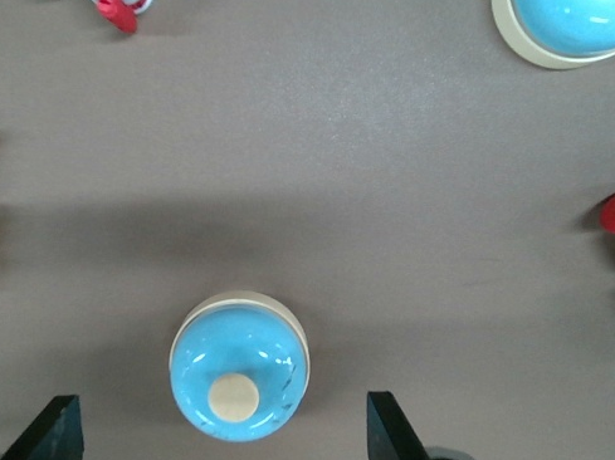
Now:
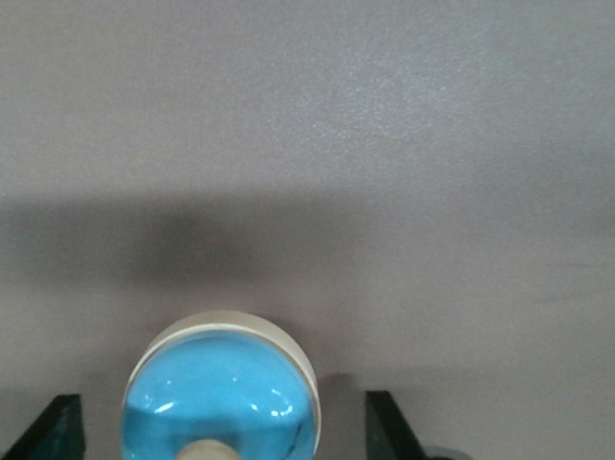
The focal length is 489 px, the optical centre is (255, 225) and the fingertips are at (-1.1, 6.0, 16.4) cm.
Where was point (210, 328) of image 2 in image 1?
[232, 302]
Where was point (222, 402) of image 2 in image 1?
[242, 350]
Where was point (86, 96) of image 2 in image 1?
[142, 137]
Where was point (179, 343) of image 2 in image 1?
[211, 313]
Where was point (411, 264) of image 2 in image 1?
[375, 258]
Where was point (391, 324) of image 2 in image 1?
[360, 301]
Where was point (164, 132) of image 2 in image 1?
[198, 163]
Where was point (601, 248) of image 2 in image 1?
[509, 247]
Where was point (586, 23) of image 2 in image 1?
[496, 90]
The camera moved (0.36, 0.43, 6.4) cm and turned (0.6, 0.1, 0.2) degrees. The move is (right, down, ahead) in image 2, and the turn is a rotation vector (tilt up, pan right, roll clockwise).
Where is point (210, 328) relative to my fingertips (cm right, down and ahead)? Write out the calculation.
Match in image 1: (232, 302)
Lens distortion: small
Corrected for the turn = (232, 302) rotated by (-0.6, -0.1, -0.2) degrees = (231, 307)
Parallax in x = 231 − 210 = 21 px
Pixels from centre = 231 − 255 = -24 px
Depth = (focal length × move right − pixels from centre × move ahead) / parallax = (489 × 0.36 − (-24) × 6.4) / 21 = (176.04 − (-153.6)) / 21 = 329.64 / 21 = 15.7 cm
Right of the camera = (x − centre x) × depth / focal length = (210 − 255) × 15.7 / 489 = -1.4 cm
Down from the camera = (y − centre y) × depth / focal length = (328 − 225) × 15.7 / 489 = 3.3 cm
Offset = (right, down, depth) − fingertips = (-1.4, 3.3, 15.7) − (-1.1, 6.0, 16.4) = (-0.3, -2.7, -0.7) cm
Would the fingertips close on that exact spot? no
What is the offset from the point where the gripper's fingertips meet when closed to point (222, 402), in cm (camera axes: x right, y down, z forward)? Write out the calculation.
Match in image 1: (242, 350)
Lens distortion: small
Corrected for the turn = (242, 350) rotated by (-0.6, -0.1, -0.2) degrees = (242, 356)
Parallax in y = 356 − 402 = -46 px
Pixels from centre = 356 − 225 = 131 px
Depth = (focal length × move down − pixels from centre × move ahead) / parallax = (489 × 0.43 − 131 × 6.4) / (-46) = (210.27 − 838.4) / (-46) = -628.13 / (-46) = 13.7 cm
Right of the camera = (x − centre x) × depth / focal length = (222 − 255) × 13.7 / 489 = -0.9 cm
Down from the camera = (y − centre y) × depth / focal length = (402 − 225) × 13.7 / 489 = 5.0 cm
Offset = (right, down, depth) − fingertips = (-0.9, 5.0, 13.7) − (-1.1, 6.0, 16.4) = (0.2, -1.0, -2.7) cm
Would the fingertips close on that exact spot? maybe
